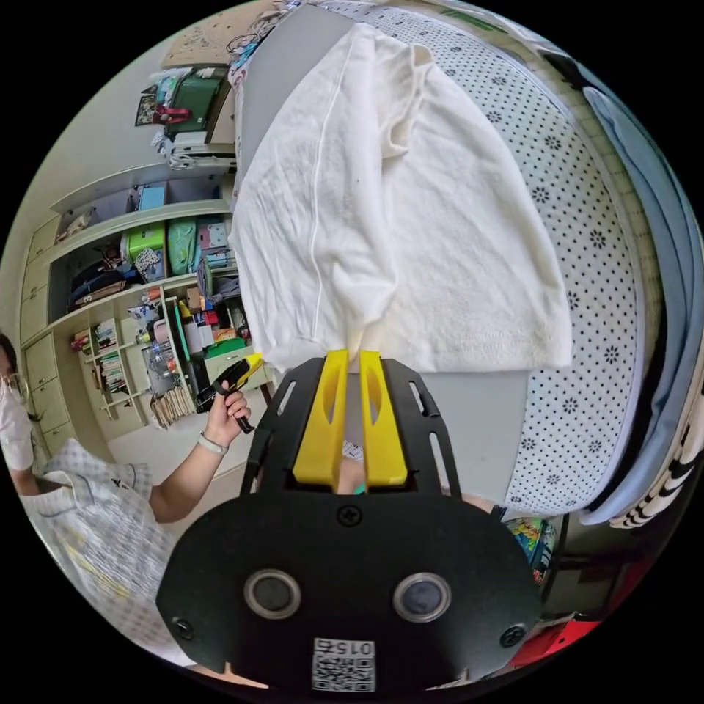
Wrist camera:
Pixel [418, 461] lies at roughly 6 cm from the camera.
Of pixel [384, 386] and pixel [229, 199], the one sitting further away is pixel [229, 199].
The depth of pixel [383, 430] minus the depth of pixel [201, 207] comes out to -111 cm.
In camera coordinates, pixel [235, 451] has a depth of 203 cm.
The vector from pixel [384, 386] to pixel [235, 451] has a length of 259 cm.
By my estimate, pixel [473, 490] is 16 cm from the camera.
